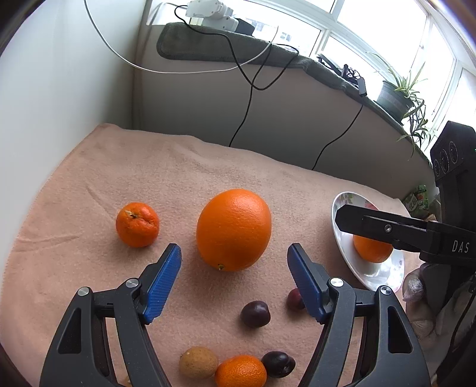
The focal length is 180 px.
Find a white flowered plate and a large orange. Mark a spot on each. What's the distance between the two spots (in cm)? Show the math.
White flowered plate: at (371, 270), depth ≈ 19.7 cm
Large orange: at (233, 226), depth ≈ 13.5 cm
Offset in the image plane ≈ 21.8 cm
Depth offset = 19.7 - 13.5 = 6.2 cm
Total distance = √(offset in the image plane² + depth offset²) = √(21.8² + 6.2²) = 22.7 cm
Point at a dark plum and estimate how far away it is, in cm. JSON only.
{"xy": [255, 315], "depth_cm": 12.5}
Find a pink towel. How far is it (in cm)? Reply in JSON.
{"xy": [100, 168], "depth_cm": 19.1}
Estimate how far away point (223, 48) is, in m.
0.28
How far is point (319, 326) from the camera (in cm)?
13.9
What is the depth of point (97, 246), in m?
0.14
